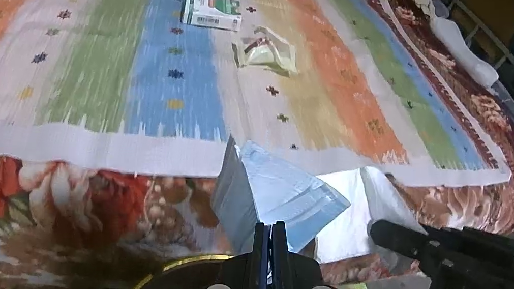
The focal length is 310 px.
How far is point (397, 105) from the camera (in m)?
0.60
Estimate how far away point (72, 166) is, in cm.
25.7
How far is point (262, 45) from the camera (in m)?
0.45
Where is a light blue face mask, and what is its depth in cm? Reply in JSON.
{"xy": [257, 185], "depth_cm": 14.8}
